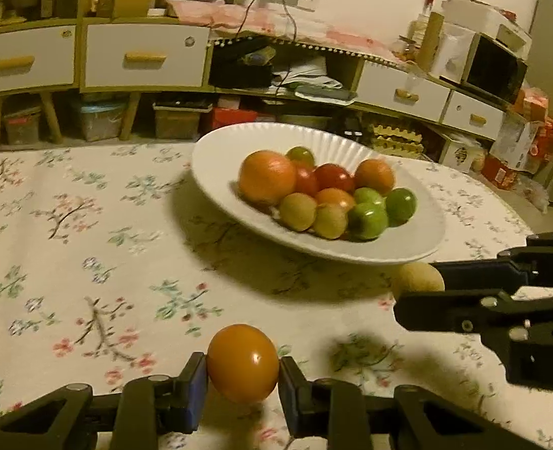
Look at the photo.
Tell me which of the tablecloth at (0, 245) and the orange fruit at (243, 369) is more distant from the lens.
The tablecloth.
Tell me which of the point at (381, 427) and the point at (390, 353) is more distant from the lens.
The point at (390, 353).
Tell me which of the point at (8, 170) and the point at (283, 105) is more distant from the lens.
The point at (283, 105).
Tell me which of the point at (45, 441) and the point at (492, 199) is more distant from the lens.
The point at (492, 199).
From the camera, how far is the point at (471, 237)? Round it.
36 cm.
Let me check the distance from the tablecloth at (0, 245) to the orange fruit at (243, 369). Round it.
19 cm.
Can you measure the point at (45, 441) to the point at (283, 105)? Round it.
128 cm.
